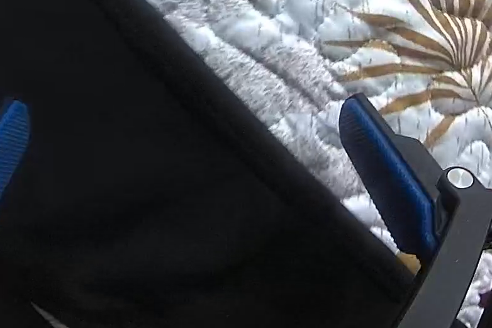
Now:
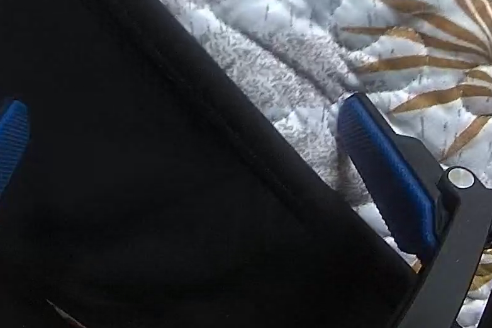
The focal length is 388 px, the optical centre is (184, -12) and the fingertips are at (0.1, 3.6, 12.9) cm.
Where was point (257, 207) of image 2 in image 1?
[256, 206]
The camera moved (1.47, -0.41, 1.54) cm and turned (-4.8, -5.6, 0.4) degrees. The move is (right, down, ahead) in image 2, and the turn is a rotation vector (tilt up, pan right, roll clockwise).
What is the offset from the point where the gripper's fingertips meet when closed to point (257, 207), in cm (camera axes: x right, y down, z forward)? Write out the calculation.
Same point in image 1: (256, 206)
Lens distortion: large, but it has little effect on this depth
With the camera's turn undone = (256, 206) rotated by (4.8, 5.6, -0.4) degrees = (294, 169)
Parallax in y = 169 - 207 = -38 px
Pixels from centre = 169 - (-12) = 181 px
Depth = (focal length * move down - pixels from centre * move ahead) / parallax = (388 * (-0.41) - 181 * 1.54) / (-38) = (-159.08 - 278.74) / (-38) = -437.82 / (-38) = 11.5 cm
Right of the camera ~ 2.5 cm
Down from the camera ~ 7.5 cm
Offset = (right, down, depth) - fingertips = (2.5, 7.5, 11.5) - (0.1, 3.6, 12.9) = (2.4, 3.9, -1.4) cm
If I closed now, would that point be between the fingertips? no
